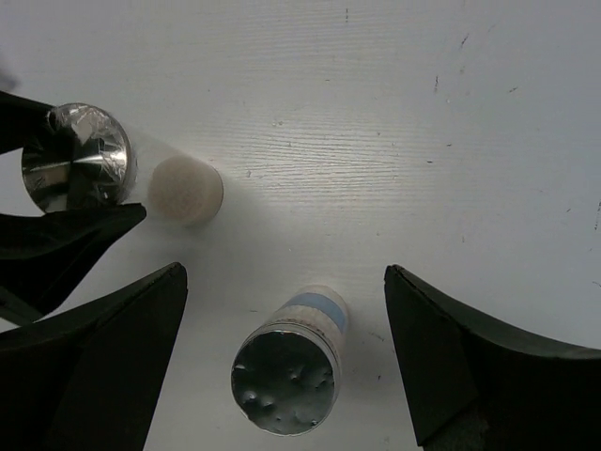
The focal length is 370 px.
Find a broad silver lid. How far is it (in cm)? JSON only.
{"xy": [78, 162], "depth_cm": 20.4}
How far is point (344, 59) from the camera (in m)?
0.34
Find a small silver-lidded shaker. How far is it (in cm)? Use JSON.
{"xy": [286, 368], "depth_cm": 19.0}
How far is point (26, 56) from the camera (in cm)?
38.6
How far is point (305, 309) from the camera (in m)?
0.24
